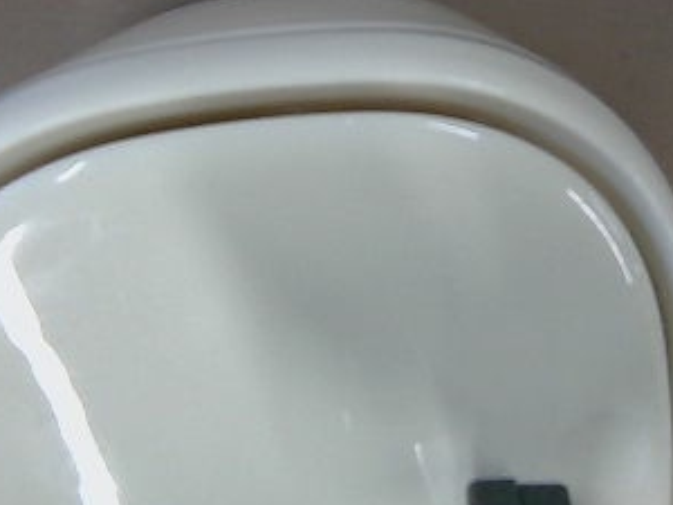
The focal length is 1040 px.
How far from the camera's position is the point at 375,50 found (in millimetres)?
140

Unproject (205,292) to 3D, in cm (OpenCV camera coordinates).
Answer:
(-1.8, 0.6, 15.1)

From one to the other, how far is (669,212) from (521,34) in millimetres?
132

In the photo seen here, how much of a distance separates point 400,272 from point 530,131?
0.028 metres

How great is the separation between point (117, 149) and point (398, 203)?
39 mm

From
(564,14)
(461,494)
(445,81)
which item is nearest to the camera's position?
(445,81)

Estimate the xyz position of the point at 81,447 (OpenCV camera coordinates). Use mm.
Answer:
(-37, 29, 161)

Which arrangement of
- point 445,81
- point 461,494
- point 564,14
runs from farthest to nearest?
1. point 564,14
2. point 461,494
3. point 445,81

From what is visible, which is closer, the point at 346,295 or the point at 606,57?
the point at 346,295

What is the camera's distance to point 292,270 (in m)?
0.150

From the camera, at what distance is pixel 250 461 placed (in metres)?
0.162

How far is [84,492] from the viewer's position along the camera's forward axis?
164 mm

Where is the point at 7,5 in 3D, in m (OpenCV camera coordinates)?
(-0.083, -0.063, 0.268)

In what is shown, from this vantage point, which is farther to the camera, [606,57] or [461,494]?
[606,57]

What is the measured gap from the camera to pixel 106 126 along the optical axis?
0.466ft

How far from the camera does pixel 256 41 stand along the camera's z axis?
14.2 cm

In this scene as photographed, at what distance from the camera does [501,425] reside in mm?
159

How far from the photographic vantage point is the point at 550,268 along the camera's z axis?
0.149 metres

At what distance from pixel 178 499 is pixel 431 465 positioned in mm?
39

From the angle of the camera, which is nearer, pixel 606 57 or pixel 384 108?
pixel 384 108

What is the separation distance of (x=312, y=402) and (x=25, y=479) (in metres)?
0.044

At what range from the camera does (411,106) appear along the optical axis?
0.143 meters
